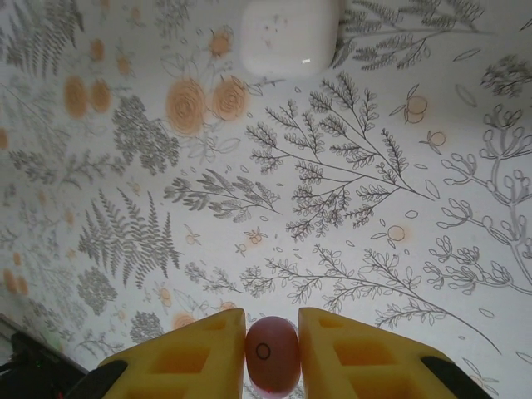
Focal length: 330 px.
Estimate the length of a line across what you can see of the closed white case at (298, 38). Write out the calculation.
Real size ≈ 5.8 cm
Endpoints: (239, 38), (337, 38)
Size in the image = 337 - 239 = 98 px
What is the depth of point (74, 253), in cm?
36.4
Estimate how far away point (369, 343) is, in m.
0.07
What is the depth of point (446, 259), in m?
0.17
